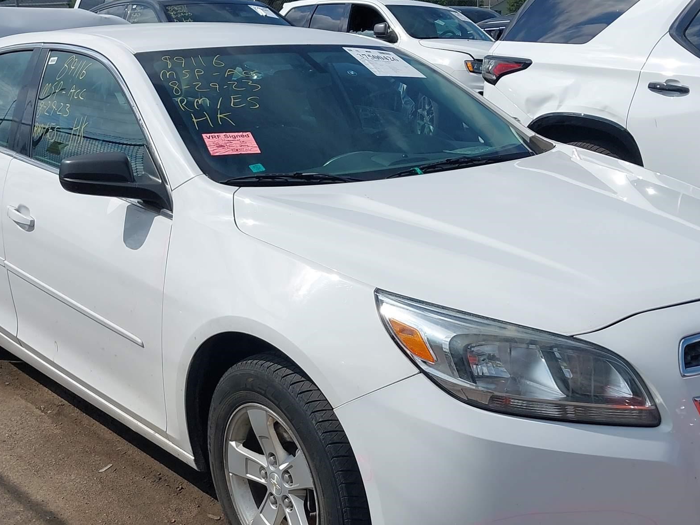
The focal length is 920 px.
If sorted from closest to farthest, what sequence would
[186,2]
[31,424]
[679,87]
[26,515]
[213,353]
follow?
1. [213,353]
2. [26,515]
3. [31,424]
4. [679,87]
5. [186,2]

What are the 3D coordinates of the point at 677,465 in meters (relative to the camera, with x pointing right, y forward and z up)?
(0.77, 2.13, -0.48)

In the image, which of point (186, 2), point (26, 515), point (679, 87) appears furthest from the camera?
point (186, 2)

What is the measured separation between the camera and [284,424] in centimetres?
253

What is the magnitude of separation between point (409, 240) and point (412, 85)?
1447mm

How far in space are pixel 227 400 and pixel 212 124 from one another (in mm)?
1011

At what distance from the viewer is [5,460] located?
147 inches

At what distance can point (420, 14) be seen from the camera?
466 inches

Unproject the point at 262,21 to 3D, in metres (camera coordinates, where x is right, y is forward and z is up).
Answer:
(-0.98, 10.36, 2.68)

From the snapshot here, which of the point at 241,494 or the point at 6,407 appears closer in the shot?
the point at 241,494

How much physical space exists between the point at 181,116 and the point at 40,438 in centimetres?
165

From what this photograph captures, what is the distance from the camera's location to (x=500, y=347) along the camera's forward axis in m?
2.22

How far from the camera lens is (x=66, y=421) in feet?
13.5

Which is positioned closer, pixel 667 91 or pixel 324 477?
pixel 324 477

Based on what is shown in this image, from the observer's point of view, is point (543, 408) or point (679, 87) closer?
point (543, 408)

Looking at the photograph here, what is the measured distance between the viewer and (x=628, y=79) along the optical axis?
219 inches

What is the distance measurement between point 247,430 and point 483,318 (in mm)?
904

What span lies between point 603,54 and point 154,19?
6397mm

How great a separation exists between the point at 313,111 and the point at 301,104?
0.05 m

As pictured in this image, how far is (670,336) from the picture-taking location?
7.26 ft

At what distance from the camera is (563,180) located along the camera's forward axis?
10.7 ft

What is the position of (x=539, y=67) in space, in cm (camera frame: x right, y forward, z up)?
(124, 604, 127)

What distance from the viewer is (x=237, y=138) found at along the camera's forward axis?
3.17 metres
